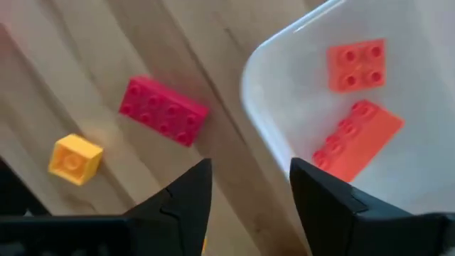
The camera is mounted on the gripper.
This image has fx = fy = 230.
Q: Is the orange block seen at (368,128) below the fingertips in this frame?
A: No.
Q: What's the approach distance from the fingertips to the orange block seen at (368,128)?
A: Roughly 52 mm ahead of the tips.
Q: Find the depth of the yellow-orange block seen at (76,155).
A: Around 198 mm.
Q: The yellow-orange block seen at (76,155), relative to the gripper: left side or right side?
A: Hmm, left.
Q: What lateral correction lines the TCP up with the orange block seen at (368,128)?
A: Maybe 83 mm right.
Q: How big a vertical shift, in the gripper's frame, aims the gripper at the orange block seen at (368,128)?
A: 1 mm up in the wrist view.
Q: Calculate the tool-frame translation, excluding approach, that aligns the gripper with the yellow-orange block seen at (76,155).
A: It's 145 mm left and 35 mm down.
